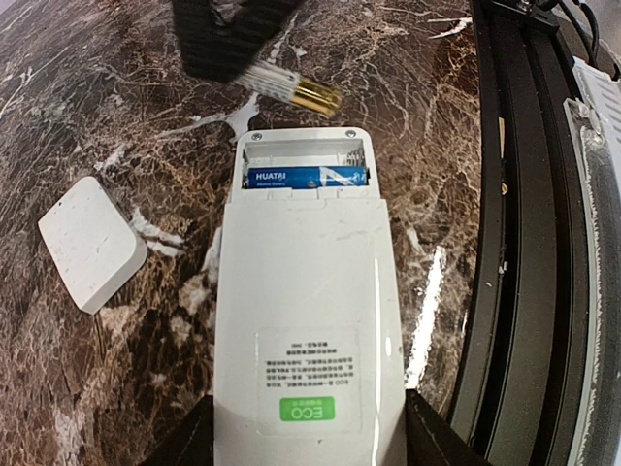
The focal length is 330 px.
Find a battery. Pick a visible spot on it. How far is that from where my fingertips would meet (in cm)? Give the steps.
Where the fingertips would meet: pixel (310, 411), depth ≈ 9.2 cm
Battery: pixel (275, 177), depth ≈ 11.6 cm
Ahead = object depth - fingertip depth = 11.6 - 9.2 = 2.4 cm
Right of the fingertips ≈ -1.2 cm
Down from the fingertips ≈ -7.4 cm
Total distance = √(ahead² + right² + down²) = √(2.4² + (-1.2)² + (-7.4)²) = 7.9 cm
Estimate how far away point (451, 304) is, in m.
0.11
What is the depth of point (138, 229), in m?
0.13
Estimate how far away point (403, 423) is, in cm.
7.9
